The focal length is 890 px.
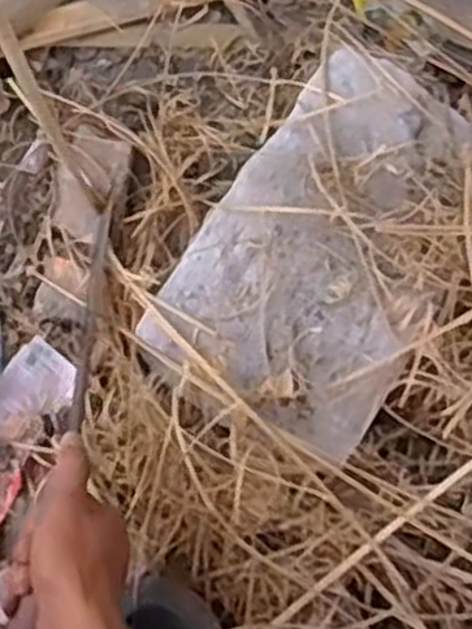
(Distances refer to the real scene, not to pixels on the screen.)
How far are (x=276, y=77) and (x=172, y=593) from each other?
48.3 cm

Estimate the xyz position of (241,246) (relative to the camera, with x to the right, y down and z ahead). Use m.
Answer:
(0.004, -0.058, 0.757)

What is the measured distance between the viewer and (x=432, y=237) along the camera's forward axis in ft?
2.484

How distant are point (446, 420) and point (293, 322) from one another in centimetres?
14.1

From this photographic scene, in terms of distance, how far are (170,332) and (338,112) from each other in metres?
0.248

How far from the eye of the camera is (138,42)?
89.1 cm

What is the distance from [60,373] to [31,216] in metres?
0.156

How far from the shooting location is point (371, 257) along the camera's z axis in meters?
0.753

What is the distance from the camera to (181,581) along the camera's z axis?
30.07 inches

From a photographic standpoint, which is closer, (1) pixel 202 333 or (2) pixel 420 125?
(1) pixel 202 333

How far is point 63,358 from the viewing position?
777 mm

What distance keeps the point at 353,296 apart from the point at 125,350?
0.195m

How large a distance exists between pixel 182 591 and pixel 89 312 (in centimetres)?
23.4

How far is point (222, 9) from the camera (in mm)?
924

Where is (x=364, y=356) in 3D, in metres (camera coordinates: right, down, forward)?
(0.099, 0.030, 0.739)

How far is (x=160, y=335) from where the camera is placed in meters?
0.743

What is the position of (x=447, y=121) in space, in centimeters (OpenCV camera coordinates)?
(18.8, -17.4, 81.5)

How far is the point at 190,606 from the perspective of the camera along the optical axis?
0.751 meters

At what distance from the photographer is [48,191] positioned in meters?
0.834
